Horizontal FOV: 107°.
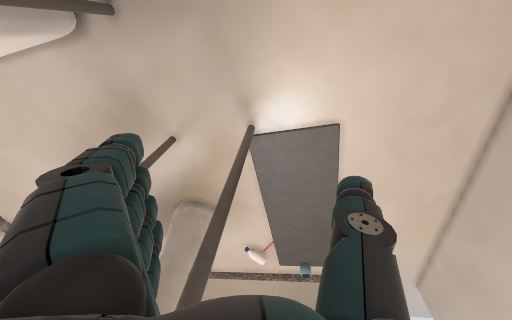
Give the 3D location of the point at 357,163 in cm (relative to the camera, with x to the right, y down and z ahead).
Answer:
(49.5, 1.7, 92.8)

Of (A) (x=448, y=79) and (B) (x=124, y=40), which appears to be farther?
(B) (x=124, y=40)

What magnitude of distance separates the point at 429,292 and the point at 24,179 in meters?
2.894

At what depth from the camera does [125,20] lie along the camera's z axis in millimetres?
716

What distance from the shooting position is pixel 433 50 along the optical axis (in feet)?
2.129

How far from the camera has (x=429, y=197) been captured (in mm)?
985

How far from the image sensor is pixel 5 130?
43.32 inches

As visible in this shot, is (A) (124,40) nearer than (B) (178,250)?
Yes

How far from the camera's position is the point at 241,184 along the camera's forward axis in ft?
3.610

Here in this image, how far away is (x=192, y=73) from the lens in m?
0.792

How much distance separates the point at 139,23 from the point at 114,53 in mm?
179

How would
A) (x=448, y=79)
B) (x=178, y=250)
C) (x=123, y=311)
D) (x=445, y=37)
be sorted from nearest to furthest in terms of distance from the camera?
1. (x=123, y=311)
2. (x=445, y=37)
3. (x=448, y=79)
4. (x=178, y=250)

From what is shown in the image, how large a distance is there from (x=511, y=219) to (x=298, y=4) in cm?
112.3

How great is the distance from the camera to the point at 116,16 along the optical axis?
712mm

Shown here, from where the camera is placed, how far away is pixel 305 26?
2.156 feet

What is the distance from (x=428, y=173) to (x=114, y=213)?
121.6 centimetres

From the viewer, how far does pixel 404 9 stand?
1.973 feet

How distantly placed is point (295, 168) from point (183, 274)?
0.779 metres

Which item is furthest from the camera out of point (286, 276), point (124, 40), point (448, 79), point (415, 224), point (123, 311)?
point (286, 276)

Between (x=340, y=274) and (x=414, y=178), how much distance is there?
1128 millimetres

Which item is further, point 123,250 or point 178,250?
point 178,250

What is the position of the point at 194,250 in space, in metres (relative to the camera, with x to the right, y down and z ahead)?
(-0.343, 0.504, 1.062)

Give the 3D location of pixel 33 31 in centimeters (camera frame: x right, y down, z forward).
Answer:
(-69.1, -39.9, 59.2)
